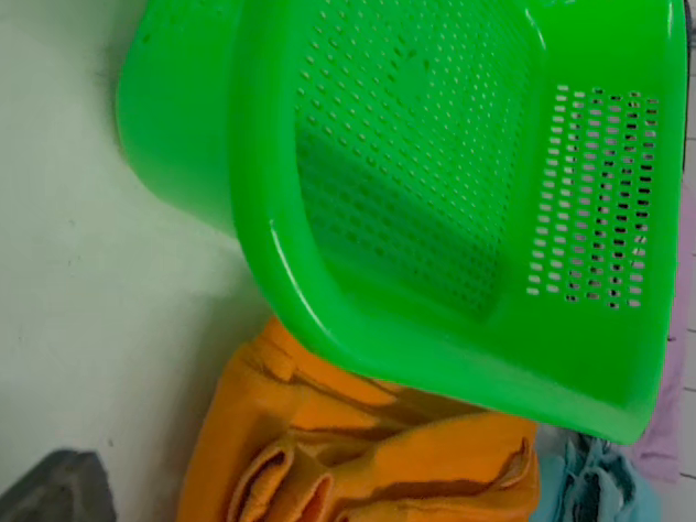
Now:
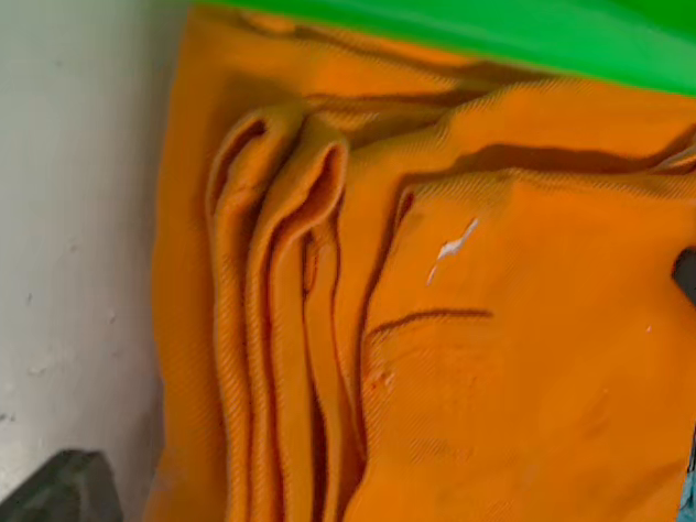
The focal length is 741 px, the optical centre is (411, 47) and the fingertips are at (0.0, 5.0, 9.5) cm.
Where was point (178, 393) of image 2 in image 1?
out of view
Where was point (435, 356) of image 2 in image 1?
out of view
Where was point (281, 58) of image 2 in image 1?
[284, 400]
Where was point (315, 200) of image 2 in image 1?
[305, 519]
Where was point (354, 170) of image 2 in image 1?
[329, 494]
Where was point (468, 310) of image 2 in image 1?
out of view
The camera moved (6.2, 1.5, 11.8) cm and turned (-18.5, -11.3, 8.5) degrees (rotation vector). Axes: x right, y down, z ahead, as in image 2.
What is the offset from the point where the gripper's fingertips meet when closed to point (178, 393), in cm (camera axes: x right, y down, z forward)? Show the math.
Same point in image 1: out of view, so can't triangulate
Depth ≈ 18.9 cm
Right of the camera ≈ -6.0 cm
Down from the camera ≈ 8.3 cm
From the fingertips = (right, down, depth) − fingertips = (-6.0, 8.3, 18.9) − (0.0, 5.0, 9.5) = (-6.0, 3.3, 9.4) cm
Between the fingers? no
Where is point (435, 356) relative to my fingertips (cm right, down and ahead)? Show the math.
Same point in image 1: out of view, so can't triangulate
Depth ≈ 23.8 cm
Right of the camera ≈ 0.8 cm
Down from the camera ≈ 9.3 cm
From the fingertips = (right, down, depth) − fingertips = (0.8, 9.3, 23.8) − (0.0, 5.0, 9.5) = (0.8, 4.3, 14.3) cm
Between the fingers? no
